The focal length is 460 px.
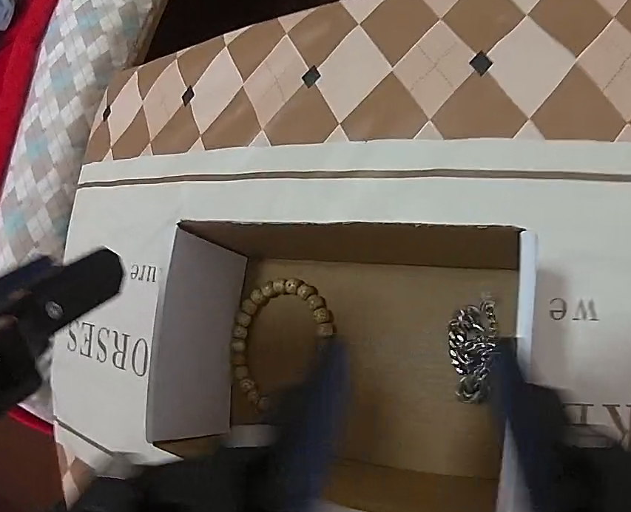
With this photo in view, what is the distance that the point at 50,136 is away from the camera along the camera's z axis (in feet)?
1.512

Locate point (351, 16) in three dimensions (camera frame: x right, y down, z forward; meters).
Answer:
(0.019, -0.176, 0.305)

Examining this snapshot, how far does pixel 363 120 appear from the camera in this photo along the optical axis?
280 millimetres

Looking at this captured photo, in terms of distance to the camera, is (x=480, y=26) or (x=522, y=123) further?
(x=480, y=26)

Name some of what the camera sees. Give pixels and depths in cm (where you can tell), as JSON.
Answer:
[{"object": "cardboard box", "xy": [200, 322], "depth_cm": 25.3}, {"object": "bead bracelet", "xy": [274, 340]}, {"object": "silver chain", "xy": [471, 348]}]

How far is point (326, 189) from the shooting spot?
11.09 inches

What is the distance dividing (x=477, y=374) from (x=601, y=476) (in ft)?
0.542

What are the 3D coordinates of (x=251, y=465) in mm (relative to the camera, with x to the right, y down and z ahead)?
(-13, 39, 78)

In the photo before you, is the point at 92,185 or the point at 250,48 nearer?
the point at 250,48

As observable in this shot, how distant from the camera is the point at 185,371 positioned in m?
0.241

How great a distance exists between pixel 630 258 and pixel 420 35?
0.196 metres

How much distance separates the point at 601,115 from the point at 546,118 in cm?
3.4

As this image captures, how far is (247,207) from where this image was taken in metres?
0.306

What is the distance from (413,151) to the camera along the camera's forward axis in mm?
261

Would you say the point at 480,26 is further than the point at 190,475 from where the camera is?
Yes

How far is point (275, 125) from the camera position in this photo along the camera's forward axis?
1.019 feet

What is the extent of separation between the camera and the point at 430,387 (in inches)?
9.00

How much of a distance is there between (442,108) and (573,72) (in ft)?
0.280
